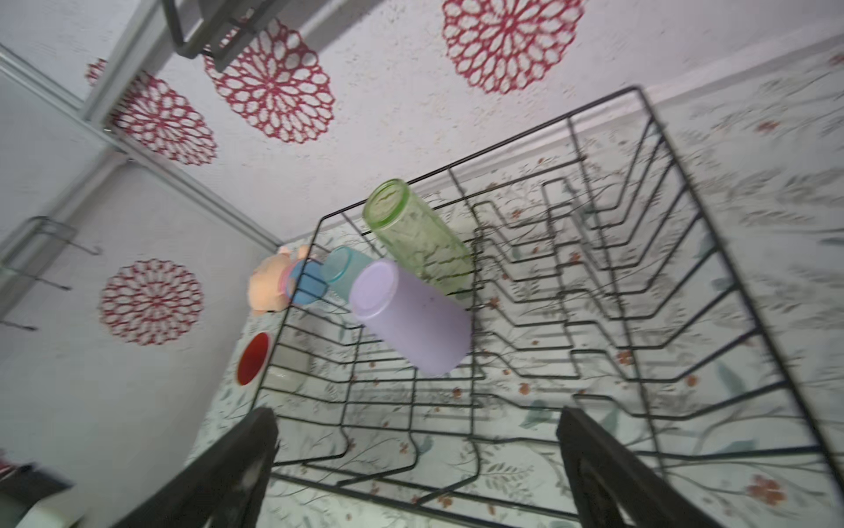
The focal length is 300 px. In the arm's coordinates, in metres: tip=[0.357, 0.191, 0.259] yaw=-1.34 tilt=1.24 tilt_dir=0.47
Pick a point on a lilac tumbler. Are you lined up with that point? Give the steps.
Lilac tumbler: pixel (414, 317)
Going straight down, the gripper lands at: (578, 483)
Error right in the picture ≈ -0.083 m
Error up in the picture ≈ 0.116 m
Picture right, in the arm's axes = (cos(yaw), sin(yaw)) = (cos(-1.34), sin(-1.34)) = (0.229, -0.973)
Picture up, in the arm's axes = (-sin(yaw), cos(yaw)) = (0.973, 0.229)
Move = error right · picture right + error up · picture up = -0.083 · (0.229, -0.973) + 0.116 · (0.973, 0.229) = (0.094, 0.107) m
Goal = tip + move = (0.357, 0.191) + (0.094, 0.107) = (0.451, 0.298) m
Distance to move = √(0.094² + 0.107²) = 0.142 m
Lined up (within 0.02 m)? 0.142 ≥ 0.02, so no
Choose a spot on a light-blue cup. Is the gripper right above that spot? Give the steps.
Light-blue cup: pixel (344, 265)
Going straight down, the gripper lands at: (578, 483)
Error right in the picture ≈ -0.187 m
Error up in the picture ≈ 0.214 m
Picture right, in the arm's axes = (cos(yaw), sin(yaw)) = (cos(-1.34), sin(-1.34)) = (0.229, -0.973)
Picture up, in the arm's axes = (-sin(yaw), cos(yaw)) = (0.973, 0.229)
Move = error right · picture right + error up · picture up = -0.187 · (0.229, -0.973) + 0.214 · (0.973, 0.229) = (0.165, 0.231) m
Goal = tip + move = (0.357, 0.191) + (0.165, 0.231) = (0.522, 0.422) m
Distance to move = √(0.165² + 0.231²) = 0.284 m
Lined up (within 0.02 m)? 0.284 ≥ 0.02, so no
